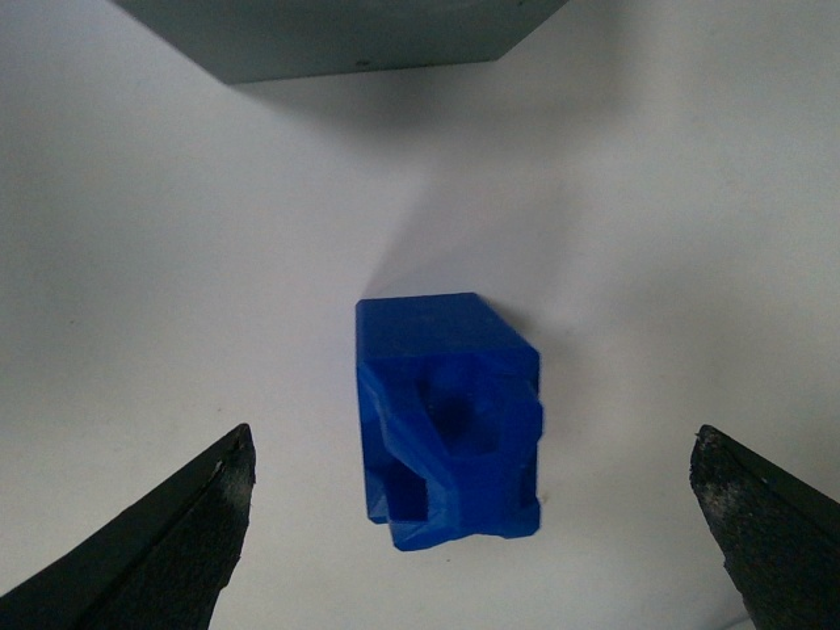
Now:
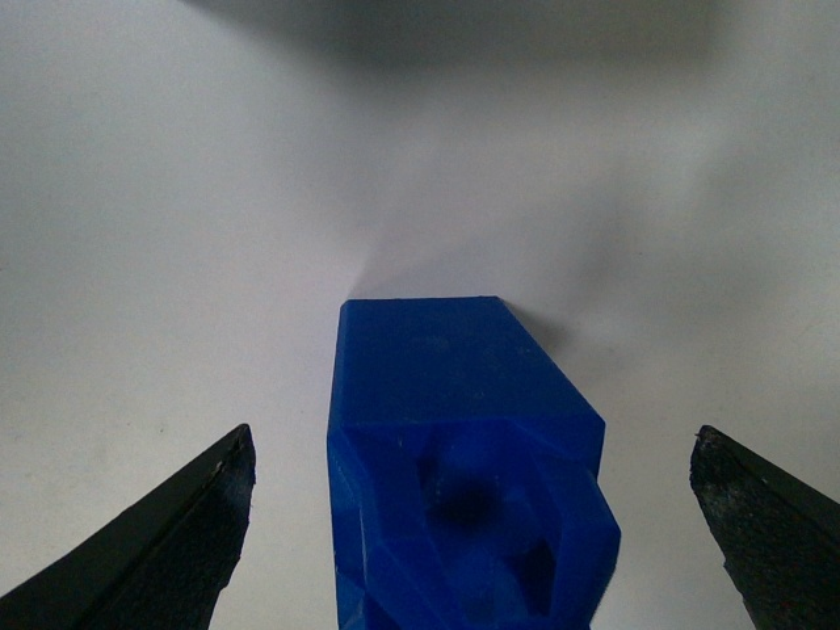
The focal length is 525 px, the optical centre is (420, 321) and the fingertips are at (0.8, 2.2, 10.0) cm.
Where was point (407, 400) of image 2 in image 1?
[407, 345]
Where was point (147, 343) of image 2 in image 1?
[208, 341]
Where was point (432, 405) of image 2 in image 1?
[423, 347]
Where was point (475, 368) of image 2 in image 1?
[453, 330]
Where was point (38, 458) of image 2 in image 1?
[125, 436]
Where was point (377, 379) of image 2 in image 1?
[386, 337]
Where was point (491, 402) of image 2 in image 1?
[462, 344]
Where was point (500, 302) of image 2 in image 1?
[477, 296]
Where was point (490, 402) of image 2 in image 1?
[461, 344]
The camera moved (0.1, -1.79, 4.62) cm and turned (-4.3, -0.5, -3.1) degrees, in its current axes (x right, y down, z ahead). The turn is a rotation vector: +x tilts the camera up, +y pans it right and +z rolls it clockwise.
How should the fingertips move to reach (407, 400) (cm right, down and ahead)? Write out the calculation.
In image 1: (407, 345)
Lens distortion: small
With the camera's turn undone = (407, 345) rotated by (4.3, 0.5, 3.1) degrees = (411, 305)
Disparity in y = 305 − 400 = -95 px
Pixels from centre = 305 − 321 = -16 px
Depth = (focal length × move down − pixels from centre × move ahead) ÷ disparity = (525 × (-1.79) − (-16) × 4.62) ÷ (-95) = (-939.75 − (-73.92)) ÷ (-95) = -865.83 ÷ (-95) = 9.1 cm
Right of the camera = (x − centre x) × depth ÷ focal length = (407 − 420) × 9.1 ÷ 525 = -0.2 cm
Down from the camera = (y − centre y) × depth ÷ focal length = (400 − 321) × 9.1 ÷ 525 = 1.4 cm
Offset = (right, down, depth) − fingertips = (-0.2, 1.4, 9.1) − (0.8, 2.2, 10.0) = (-1.0, -0.8, -0.9) cm
Between the fingers? maybe
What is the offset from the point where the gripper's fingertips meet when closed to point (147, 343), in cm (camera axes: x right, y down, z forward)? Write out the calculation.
In image 1: (208, 341)
Lens distortion: small
With the camera's turn undone = (208, 341) rotated by (4.3, 0.5, 3.1) degrees = (213, 290)
Disparity in x = 213 − 147 = 66 px
Pixels from centre = 213 − 420 = -207 px
Depth = (focal length × move right − pixels from centre × move ahead) ÷ disparity = (525 × 0.1 − (-207) × 4.62) ÷ 66 = (52.5 − (-956.34)) ÷ 66 = 1008.84 ÷ 66 = 15.3 cm
Right of the camera = (x − centre x) × depth ÷ focal length = (147 − 420) × 15.3 ÷ 525 = -8.0 cm
Down from the camera = (y − centre y) × depth ÷ focal length = (343 − 321) × 15.3 ÷ 525 = 0.6 cm
Offset = (right, down, depth) − fingertips = (-8.0, 0.6, 15.3) − (0.8, 2.2, 10.0) = (-8.8, -1.6, 5.3) cm
Between the fingers? no
